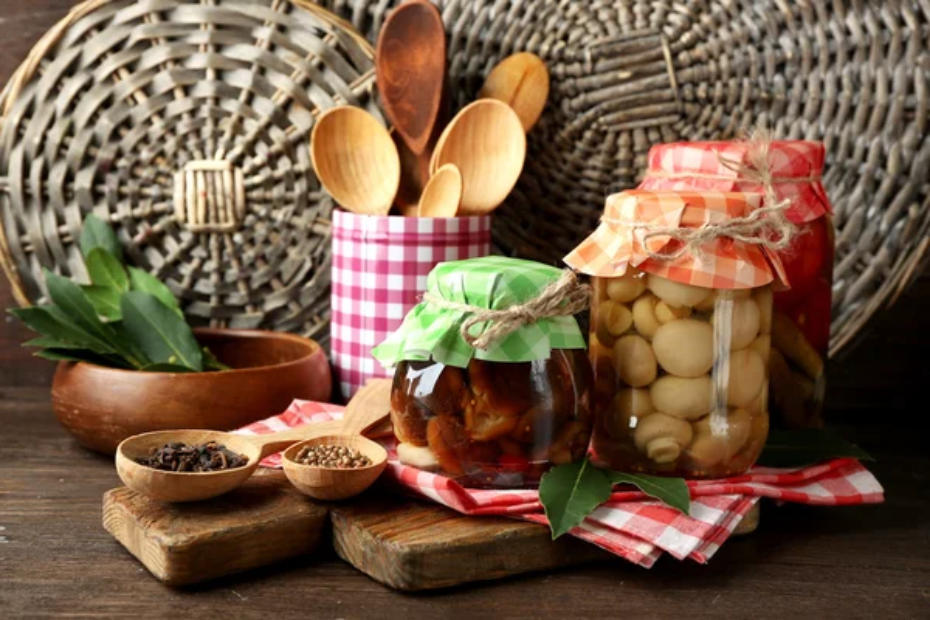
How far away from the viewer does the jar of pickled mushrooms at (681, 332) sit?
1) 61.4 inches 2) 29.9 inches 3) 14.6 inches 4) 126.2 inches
2

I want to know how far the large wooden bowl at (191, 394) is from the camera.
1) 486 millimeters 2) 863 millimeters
2

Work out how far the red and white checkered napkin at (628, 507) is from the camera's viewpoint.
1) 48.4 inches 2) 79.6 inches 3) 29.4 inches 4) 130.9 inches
3

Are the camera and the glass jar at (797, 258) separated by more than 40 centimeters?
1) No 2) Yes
2

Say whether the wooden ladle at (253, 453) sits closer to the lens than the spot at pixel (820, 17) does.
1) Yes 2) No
1

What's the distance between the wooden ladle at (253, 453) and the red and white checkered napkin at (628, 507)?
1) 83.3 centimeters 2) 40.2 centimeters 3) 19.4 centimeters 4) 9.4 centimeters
3

